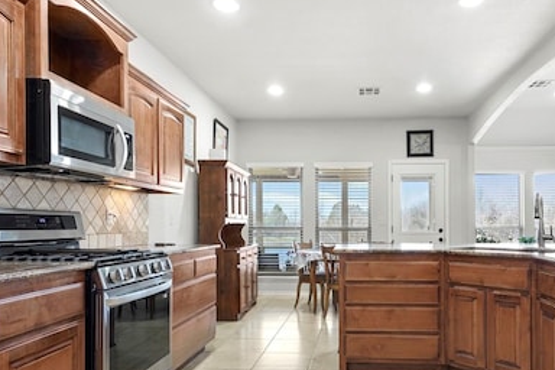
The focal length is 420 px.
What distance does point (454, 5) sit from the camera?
3.21 meters

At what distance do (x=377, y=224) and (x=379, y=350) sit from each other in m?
3.87

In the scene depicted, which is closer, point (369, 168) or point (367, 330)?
point (367, 330)

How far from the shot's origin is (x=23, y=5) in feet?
7.39

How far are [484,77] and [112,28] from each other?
3.94 metres

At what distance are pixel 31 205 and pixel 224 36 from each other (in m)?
2.25

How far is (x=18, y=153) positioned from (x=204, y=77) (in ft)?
10.6

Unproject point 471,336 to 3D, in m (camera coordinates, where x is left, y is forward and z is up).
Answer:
(-1.34, 2.63, -1.04)

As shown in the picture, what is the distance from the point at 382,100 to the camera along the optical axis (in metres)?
5.78

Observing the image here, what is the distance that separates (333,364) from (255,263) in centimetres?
260

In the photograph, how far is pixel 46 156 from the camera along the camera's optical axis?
218cm

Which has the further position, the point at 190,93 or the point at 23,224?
the point at 190,93

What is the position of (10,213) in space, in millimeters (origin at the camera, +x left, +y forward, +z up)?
(1377, 2397, -164)

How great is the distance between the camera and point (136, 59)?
400cm

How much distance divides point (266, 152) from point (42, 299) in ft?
17.9

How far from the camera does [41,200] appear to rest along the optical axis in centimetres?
271

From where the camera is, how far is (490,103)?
5285 millimetres

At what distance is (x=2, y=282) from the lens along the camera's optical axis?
1.57 m

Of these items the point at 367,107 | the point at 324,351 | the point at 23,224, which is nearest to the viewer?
the point at 23,224

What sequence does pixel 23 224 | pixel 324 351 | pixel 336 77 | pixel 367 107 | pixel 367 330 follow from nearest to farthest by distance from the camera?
pixel 23 224
pixel 367 330
pixel 324 351
pixel 336 77
pixel 367 107

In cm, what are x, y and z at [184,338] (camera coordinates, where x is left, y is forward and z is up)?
(66, 305, -113)

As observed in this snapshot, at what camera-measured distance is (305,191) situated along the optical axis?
6880 millimetres
